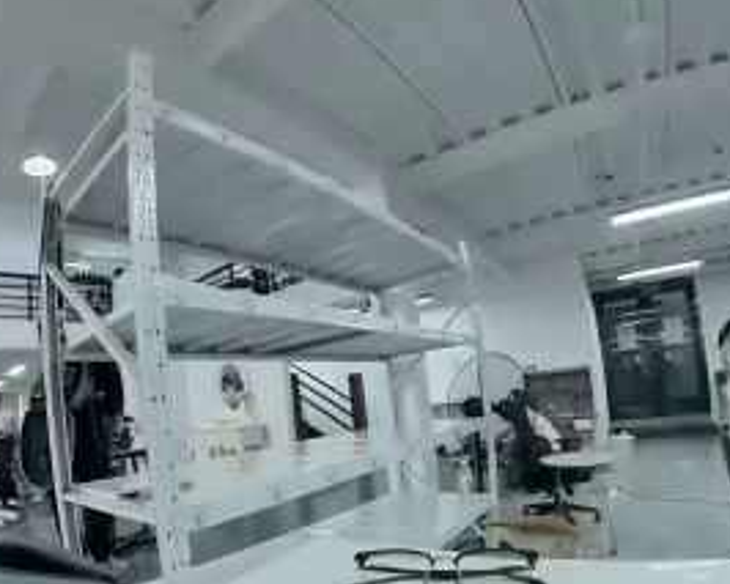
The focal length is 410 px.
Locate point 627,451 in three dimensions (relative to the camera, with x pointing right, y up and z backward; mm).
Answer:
(3140, -1651, -4424)

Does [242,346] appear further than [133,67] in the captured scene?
Yes

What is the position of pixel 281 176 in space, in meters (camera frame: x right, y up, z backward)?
(-0.227, 0.333, -1.190)

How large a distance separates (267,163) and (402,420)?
1791 mm

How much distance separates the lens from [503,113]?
9.363 ft

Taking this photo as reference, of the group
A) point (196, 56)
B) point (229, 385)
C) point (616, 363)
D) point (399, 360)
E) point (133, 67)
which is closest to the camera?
point (133, 67)

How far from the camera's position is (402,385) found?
2472 mm

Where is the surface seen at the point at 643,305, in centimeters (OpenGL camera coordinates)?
(365.0, -1.9, -527.8)

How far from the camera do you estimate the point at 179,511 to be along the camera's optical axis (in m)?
0.586

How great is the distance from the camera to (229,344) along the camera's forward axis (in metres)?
1.340

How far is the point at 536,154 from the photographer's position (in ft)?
11.168

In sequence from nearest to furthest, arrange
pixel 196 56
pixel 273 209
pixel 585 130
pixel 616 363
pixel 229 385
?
1. pixel 273 209
2. pixel 196 56
3. pixel 585 130
4. pixel 229 385
5. pixel 616 363

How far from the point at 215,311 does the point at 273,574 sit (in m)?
0.603

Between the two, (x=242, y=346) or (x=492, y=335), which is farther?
(x=492, y=335)

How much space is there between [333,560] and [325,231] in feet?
4.570

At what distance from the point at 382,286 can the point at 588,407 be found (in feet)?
12.642

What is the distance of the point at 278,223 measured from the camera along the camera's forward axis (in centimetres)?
150.6

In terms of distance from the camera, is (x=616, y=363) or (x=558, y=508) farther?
(x=616, y=363)

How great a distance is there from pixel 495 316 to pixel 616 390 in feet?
6.194

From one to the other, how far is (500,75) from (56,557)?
114.08 inches

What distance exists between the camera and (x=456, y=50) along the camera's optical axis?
2241 mm

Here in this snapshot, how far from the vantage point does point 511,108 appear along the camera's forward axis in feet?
9.183

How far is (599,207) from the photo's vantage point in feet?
14.775
